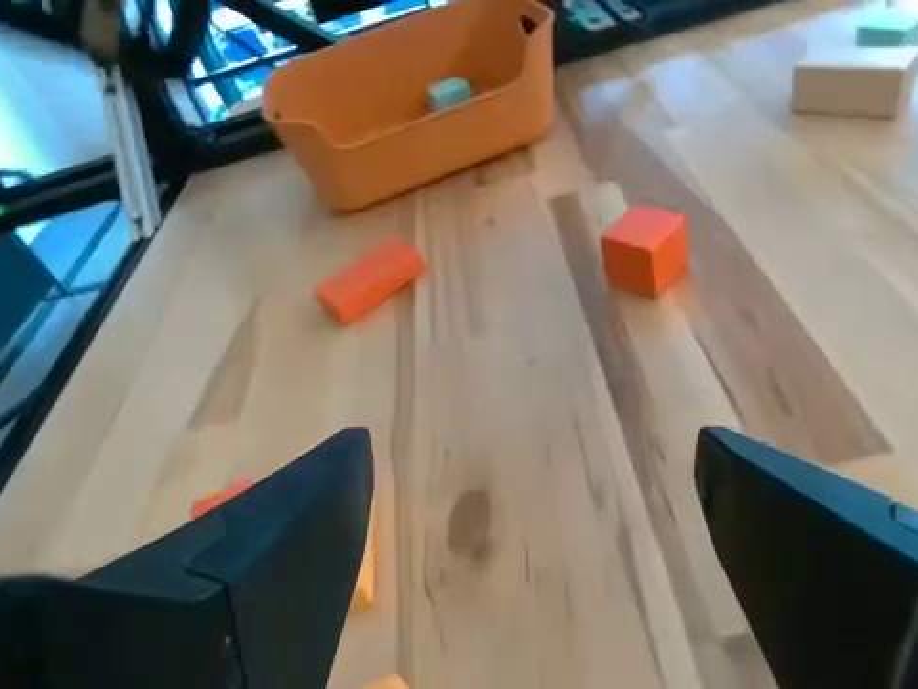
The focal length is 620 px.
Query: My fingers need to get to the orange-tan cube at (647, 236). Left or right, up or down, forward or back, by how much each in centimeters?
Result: right: 6.6 cm, up: 0.1 cm, forward: 19.5 cm
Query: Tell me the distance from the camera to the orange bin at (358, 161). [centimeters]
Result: approximately 41.3 cm
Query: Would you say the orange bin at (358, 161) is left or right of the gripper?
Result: left
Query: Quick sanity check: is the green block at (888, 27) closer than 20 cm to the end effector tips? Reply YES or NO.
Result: NO
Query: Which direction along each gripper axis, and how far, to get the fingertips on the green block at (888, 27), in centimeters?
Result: right: 24.0 cm, up: 10.6 cm, forward: 33.1 cm
